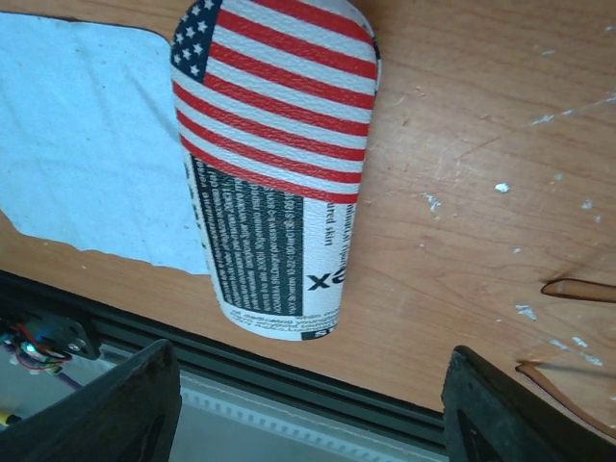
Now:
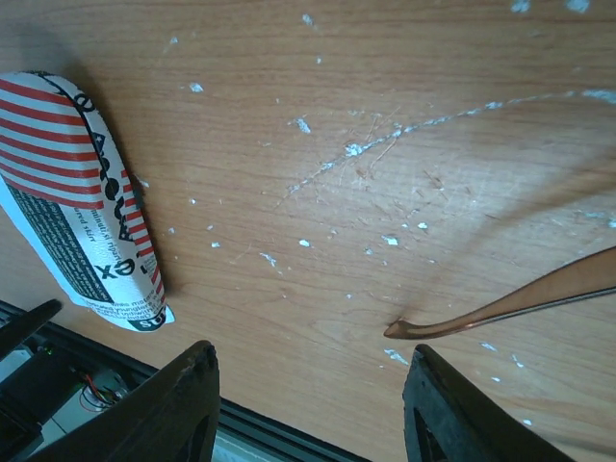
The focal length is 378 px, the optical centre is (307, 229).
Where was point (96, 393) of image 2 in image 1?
[24, 343]
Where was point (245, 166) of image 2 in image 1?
[486, 77]
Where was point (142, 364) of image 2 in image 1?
[113, 309]
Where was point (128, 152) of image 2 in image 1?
hidden
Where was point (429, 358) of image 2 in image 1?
on the gripper
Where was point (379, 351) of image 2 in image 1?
[509, 307]
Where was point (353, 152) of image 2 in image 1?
out of view
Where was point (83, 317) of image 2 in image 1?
[27, 251]
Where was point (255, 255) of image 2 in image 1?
[412, 195]
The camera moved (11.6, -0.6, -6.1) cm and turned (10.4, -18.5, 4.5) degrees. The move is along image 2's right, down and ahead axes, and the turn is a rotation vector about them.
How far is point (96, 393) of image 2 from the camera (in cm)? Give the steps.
Match in image 1: (24, 343)
Lens distortion: small
Without the rotation = (24, 343) rotated by (-10.4, 18.5, -4.5) degrees = (180, 413)
Disparity in x = 180 - 96 = 84 px
Pixels from centre = 180 - 307 = -127 px
Depth = (focal length * move right - pixels from centre * move ahead) / disparity = (378 * 11.6 - (-127) * (-6.1)) / 84 = (4384.8 - 774.7) / 84 = 3610.1 / 84 = 43.0 cm
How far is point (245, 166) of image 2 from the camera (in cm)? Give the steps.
Match in image 1: (486, 77)
Lens distortion: small
Without the rotation = (486, 77) rotated by (-10.4, 18.5, -4.5) degrees = (636, 106)
Disparity in x = 636 - 245 = 391 px
Pixels from centre = 636 - 307 = 329 px
Depth = (focal length * move right - pixels from centre * move ahead) / disparity = (378 * 11.6 - 329 * (-6.1)) / 391 = (4384.8 - (-2006.9)) / 391 = 6391.7 / 391 = 16.3 cm
